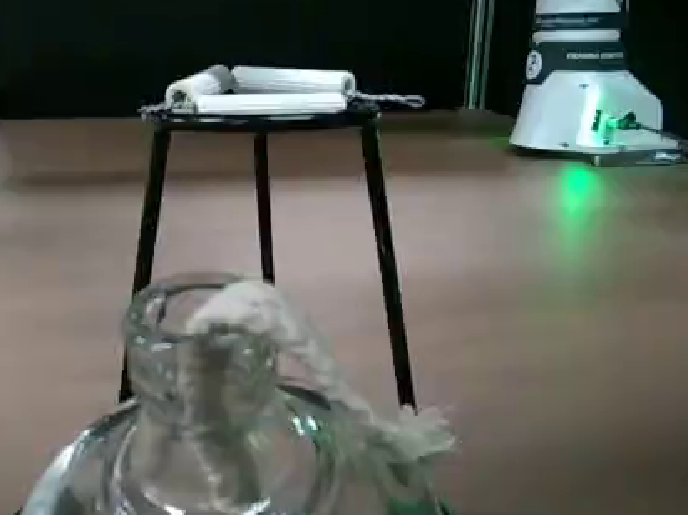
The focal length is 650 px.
- distance the surface at 412,71 and the surface at 687,340
- Around 47.9 inches.
- Is the surface at 128,472 nearer to the camera than the surface at 687,340, or the other way round?
- Closer: the surface at 128,472
- From where this photo was taken, how far away is the surface at 335,233?
- That's 21.5 inches.
- Compute the depth of the surface at 64,405 in camera coordinates.
- 10.6 inches from the camera.
- How distant is the surface at 64,405 from the surface at 143,452?
- About 7.0 inches.
- I want to know how far the surface at 143,452 is from the camera.
- I'd estimate 4.5 inches.
- which is deeper the surface at 623,472 or the surface at 412,71
- The surface at 412,71 is the farther one.
